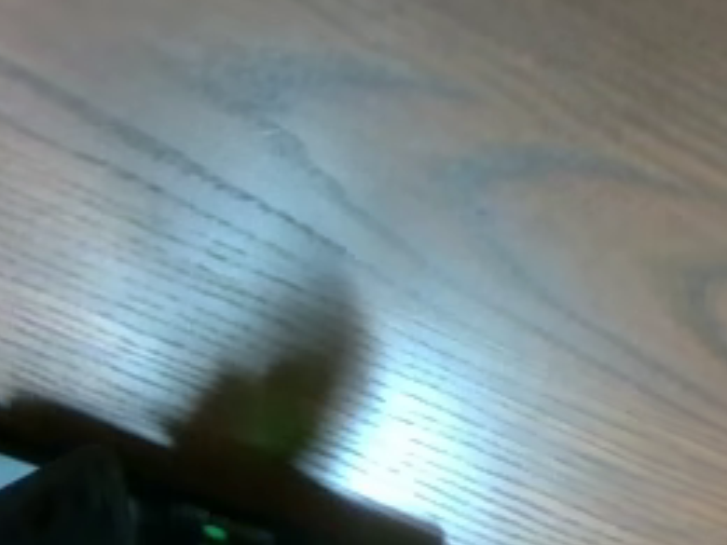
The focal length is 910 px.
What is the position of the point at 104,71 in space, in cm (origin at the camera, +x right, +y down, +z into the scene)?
(-10.1, -8.1, 38.4)

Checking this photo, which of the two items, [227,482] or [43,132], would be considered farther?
[227,482]

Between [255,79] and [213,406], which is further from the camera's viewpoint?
[213,406]

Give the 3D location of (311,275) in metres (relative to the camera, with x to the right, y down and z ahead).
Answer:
(-0.020, 0.000, 0.400)

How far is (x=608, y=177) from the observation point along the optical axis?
1.238 feet

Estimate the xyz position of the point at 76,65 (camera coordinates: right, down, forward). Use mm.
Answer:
(-112, -83, 385)

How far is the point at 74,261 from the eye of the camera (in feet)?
1.34

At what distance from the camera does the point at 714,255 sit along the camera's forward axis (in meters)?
0.38

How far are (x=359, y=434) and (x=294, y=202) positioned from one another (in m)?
0.11

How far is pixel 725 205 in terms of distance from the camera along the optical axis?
0.38 meters

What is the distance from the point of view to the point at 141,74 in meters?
0.38

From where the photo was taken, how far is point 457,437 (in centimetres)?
41.6

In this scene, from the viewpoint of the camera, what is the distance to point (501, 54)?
0.37m

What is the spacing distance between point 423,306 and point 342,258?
0.132 feet

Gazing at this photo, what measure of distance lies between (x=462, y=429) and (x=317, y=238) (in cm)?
10.7

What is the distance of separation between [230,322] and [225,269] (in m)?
0.02

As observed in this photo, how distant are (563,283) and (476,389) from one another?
61 mm

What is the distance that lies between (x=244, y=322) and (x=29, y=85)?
12.8cm

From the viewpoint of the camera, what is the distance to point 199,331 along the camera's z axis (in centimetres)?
41.1

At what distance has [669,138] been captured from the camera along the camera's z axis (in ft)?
1.22

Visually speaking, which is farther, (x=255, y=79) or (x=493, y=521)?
(x=493, y=521)
